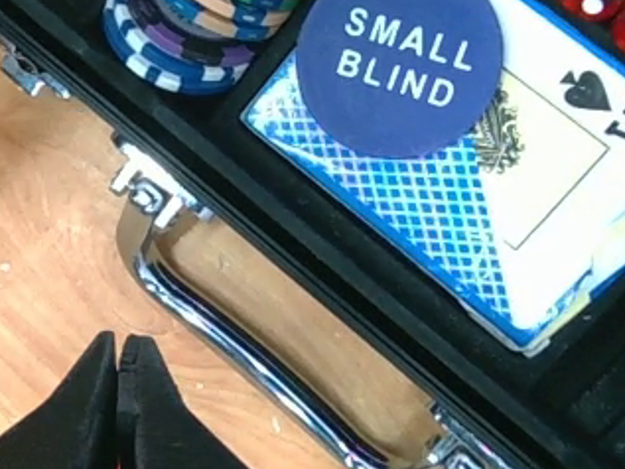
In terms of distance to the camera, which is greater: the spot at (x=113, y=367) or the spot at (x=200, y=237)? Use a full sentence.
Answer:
Looking at the spot at (x=113, y=367) and the spot at (x=200, y=237), the one further back is the spot at (x=200, y=237).
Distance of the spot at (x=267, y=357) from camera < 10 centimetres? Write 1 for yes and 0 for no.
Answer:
0
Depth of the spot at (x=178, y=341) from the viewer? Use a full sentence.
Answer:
The spot at (x=178, y=341) sits 25.0 centimetres from the camera.
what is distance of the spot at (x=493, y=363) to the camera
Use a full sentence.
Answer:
The camera sees the spot at (x=493, y=363) at a depth of 21.6 centimetres.
